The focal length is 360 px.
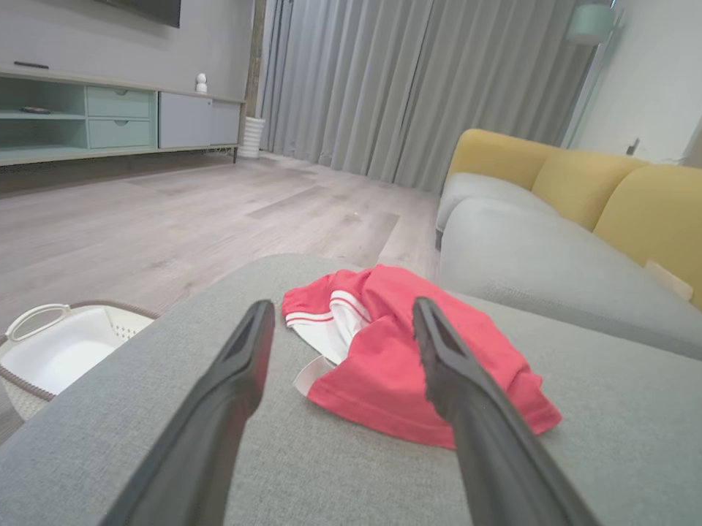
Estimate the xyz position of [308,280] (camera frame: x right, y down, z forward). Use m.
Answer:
(-0.058, 0.024, 0.481)

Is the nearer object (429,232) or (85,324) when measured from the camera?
(85,324)

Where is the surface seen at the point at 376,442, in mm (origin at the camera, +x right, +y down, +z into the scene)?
(19, 130, 252)

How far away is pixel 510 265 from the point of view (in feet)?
2.611

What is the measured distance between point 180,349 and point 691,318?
0.973 meters

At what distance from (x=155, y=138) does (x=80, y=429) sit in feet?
7.381

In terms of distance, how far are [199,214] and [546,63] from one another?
10.842ft

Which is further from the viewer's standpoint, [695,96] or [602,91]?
[602,91]

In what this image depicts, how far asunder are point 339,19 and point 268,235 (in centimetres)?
292.3

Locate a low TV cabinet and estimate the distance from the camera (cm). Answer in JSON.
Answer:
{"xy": [55, 117], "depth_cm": 152.0}

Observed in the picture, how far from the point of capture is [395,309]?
31.2cm

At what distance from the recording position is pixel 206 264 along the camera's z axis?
1.257 metres

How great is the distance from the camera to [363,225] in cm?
212.3

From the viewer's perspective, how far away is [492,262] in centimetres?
82.2

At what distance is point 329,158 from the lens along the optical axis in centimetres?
393.7

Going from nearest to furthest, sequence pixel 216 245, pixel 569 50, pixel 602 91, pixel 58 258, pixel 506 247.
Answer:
pixel 506 247, pixel 58 258, pixel 216 245, pixel 602 91, pixel 569 50

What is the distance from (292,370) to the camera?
302mm

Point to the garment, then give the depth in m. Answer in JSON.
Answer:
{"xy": [399, 358], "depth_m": 0.283}

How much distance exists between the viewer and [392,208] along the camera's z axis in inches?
106.16
